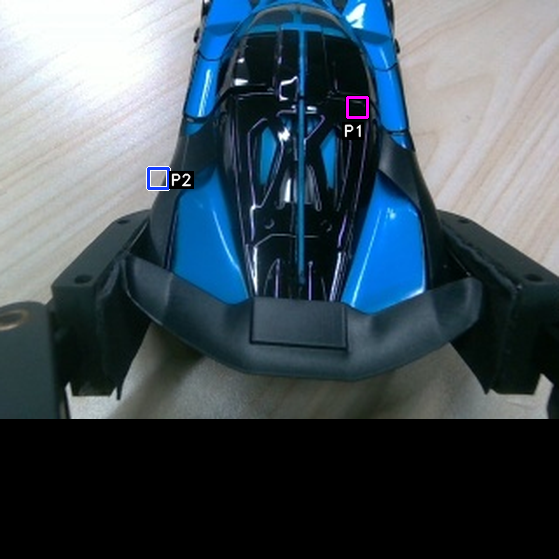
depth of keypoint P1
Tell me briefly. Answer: The camera sees keypoint P1 at a depth of 8.7 centimeters.
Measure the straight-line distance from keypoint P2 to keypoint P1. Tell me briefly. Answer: Keypoint P2 and keypoint P1 are 6.7 centimeters apart.
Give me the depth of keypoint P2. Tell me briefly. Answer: From the lens, keypoint P2 is about 12.0 centimeters away.
